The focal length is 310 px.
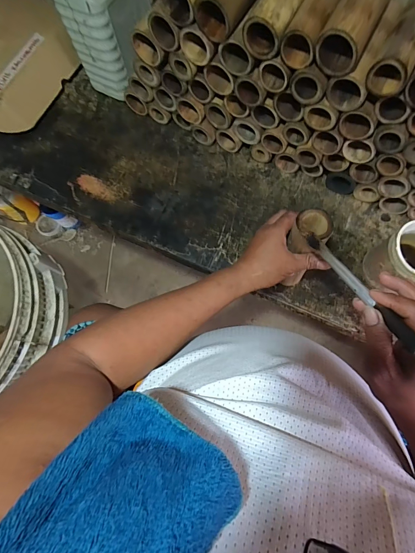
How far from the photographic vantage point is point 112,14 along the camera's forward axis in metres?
0.576

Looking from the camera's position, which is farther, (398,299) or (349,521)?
(398,299)

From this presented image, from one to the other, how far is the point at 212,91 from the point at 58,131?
0.366 meters

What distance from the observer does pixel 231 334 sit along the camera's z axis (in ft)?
1.444

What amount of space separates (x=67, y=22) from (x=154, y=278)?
0.723 meters

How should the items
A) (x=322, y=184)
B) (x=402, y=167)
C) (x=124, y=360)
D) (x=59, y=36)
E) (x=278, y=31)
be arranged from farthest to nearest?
1. (x=59, y=36)
2. (x=322, y=184)
3. (x=402, y=167)
4. (x=278, y=31)
5. (x=124, y=360)

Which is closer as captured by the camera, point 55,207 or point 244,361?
point 244,361

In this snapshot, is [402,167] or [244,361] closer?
[244,361]

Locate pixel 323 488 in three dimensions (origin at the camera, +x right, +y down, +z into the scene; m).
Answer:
(0.092, 0.165, 0.231)

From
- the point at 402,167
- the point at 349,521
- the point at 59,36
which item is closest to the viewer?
the point at 349,521

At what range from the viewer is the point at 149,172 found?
0.666 meters

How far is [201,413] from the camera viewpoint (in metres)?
0.274

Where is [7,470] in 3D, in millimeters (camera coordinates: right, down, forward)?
(-125, 123, 209)

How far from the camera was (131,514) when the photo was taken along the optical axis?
6.34 inches

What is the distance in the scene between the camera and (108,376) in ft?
1.153

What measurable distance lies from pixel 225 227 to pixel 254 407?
388 mm

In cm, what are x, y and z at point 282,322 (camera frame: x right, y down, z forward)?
(27.0, 16.1, 105.7)

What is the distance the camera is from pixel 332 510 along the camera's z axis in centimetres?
21.8

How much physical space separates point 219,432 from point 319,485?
0.287ft

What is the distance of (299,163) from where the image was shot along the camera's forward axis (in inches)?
23.31

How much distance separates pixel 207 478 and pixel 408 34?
1.753 feet

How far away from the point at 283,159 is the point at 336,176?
0.385 ft

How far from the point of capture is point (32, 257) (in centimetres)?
63.6
